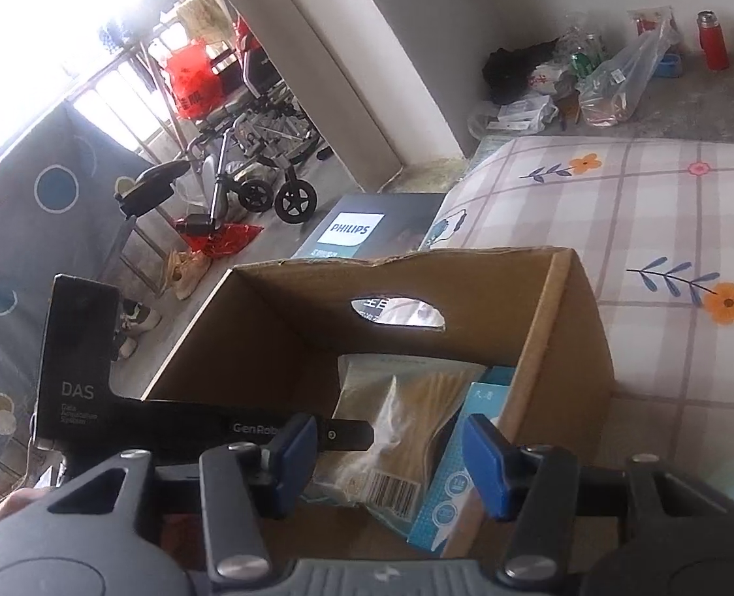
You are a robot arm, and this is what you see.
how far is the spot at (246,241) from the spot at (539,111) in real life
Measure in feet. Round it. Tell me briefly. Approximately 4 ft.
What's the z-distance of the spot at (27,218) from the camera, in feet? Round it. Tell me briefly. About 6 ft.
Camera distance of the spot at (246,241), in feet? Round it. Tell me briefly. Close to 7 ft.
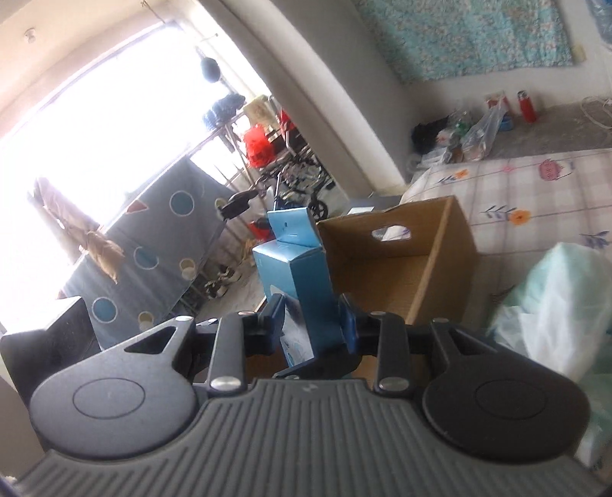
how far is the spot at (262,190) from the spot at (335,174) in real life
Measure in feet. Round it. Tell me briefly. Approximately 2 ft.
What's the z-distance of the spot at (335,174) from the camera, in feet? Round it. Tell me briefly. About 6 ft.
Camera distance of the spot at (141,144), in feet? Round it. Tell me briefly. Close to 7 ft.
